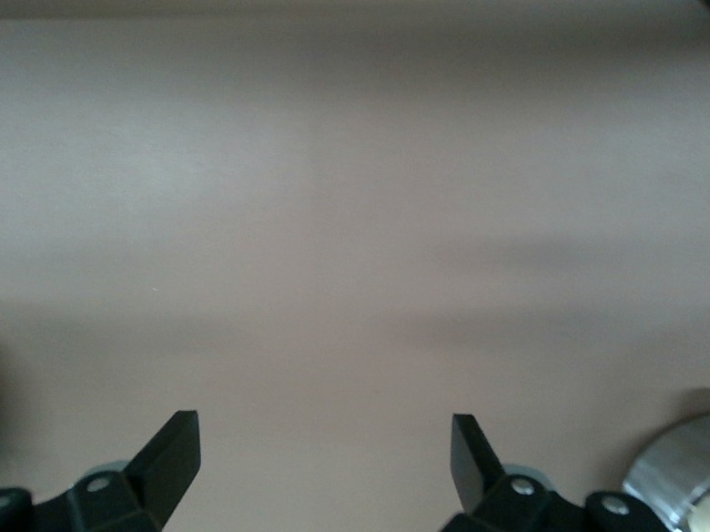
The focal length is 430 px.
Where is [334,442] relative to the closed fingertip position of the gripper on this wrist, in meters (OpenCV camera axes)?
(-0.017, 0.149, 0.347)

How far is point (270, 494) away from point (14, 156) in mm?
484

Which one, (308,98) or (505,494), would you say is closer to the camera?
(505,494)

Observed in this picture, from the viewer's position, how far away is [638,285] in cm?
47.0

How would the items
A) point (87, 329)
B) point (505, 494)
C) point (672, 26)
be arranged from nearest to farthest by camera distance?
point (505, 494) → point (672, 26) → point (87, 329)

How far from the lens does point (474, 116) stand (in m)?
0.444

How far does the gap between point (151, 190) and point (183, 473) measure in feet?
1.310

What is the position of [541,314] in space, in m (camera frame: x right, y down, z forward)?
(0.206, 0.052, 0.478)

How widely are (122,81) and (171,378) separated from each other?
0.332 m

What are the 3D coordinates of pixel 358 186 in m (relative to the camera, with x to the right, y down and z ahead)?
(0.001, -0.087, 0.459)

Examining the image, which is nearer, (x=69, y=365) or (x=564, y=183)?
(x=564, y=183)

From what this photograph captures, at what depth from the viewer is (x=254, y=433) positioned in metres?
0.511

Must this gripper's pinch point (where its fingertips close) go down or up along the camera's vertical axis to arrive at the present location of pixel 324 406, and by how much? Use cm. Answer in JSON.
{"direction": "down", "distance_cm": 10.3}

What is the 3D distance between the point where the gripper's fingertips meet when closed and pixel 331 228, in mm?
320

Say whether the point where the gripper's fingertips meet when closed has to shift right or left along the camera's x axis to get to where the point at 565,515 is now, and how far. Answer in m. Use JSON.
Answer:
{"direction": "right", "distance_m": 0.060}

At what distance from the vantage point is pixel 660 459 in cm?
47.3

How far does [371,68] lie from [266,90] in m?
0.110

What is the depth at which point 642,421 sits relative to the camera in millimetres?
498

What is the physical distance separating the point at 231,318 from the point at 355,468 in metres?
0.234

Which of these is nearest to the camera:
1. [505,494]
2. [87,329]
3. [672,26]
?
[505,494]

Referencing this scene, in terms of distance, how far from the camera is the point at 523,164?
17.76 inches

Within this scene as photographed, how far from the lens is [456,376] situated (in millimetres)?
493

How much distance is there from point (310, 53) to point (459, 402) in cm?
41.7

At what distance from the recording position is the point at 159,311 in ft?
1.601

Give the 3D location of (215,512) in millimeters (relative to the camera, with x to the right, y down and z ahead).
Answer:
(-178, 306, 532)

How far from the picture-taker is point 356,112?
1.463 ft

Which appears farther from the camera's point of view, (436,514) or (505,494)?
(436,514)
